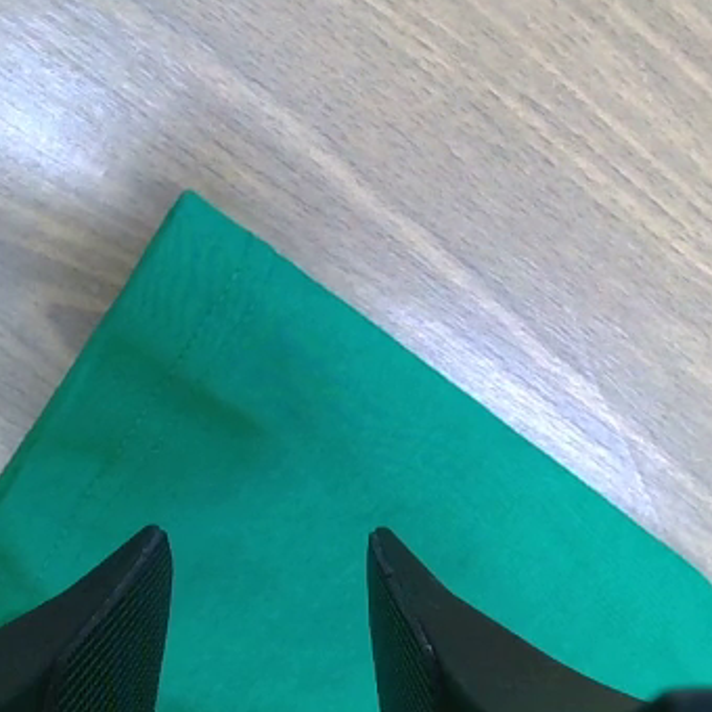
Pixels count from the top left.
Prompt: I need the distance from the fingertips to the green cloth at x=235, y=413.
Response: roughly 0.041 metres

